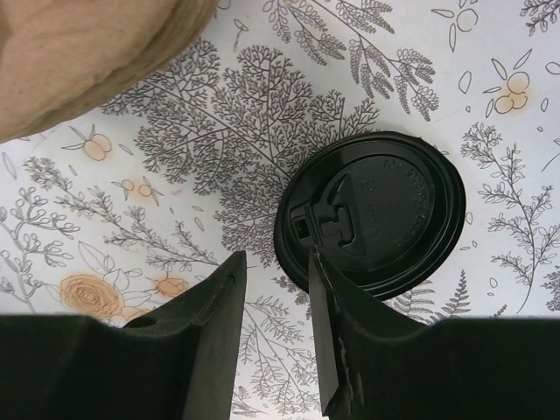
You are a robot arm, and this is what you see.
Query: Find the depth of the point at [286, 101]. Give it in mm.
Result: Somewhere near 154 mm.
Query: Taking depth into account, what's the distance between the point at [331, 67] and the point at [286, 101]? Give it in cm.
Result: It's about 2.4 cm.
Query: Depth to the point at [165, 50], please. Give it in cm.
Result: That's 8.5 cm.
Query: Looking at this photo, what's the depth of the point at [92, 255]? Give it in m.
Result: It's about 0.202 m away.
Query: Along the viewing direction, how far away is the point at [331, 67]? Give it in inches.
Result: Maybe 5.8 in.
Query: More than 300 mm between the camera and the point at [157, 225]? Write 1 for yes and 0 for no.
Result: 0
